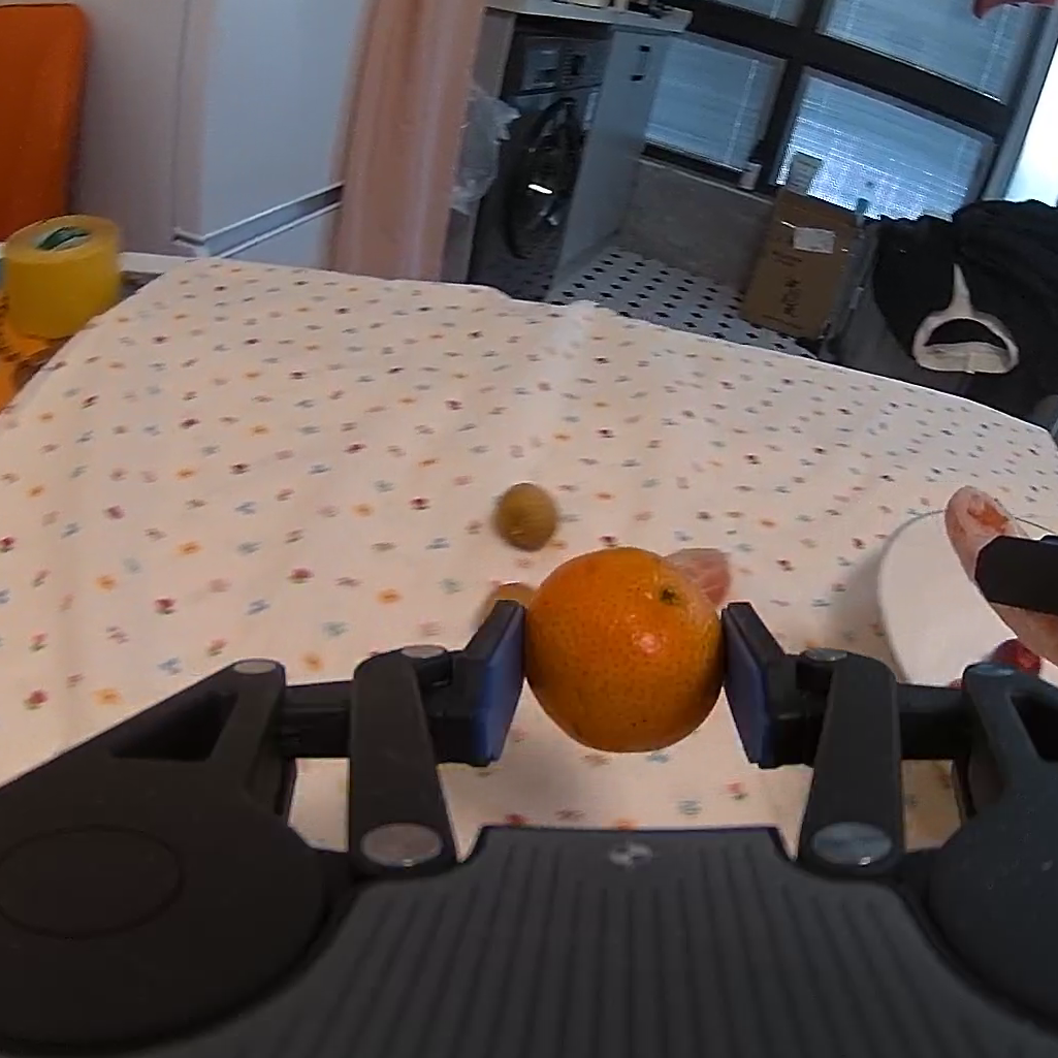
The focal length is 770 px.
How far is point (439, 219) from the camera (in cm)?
128.5
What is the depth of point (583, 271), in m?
2.56
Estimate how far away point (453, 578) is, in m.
0.30
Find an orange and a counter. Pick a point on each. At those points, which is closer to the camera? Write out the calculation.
Orange: at (623, 646), depth ≈ 13.2 cm
Counter: at (244, 421), depth ≈ 34.1 cm
Depths: 13.2 < 34.1
Answer: orange
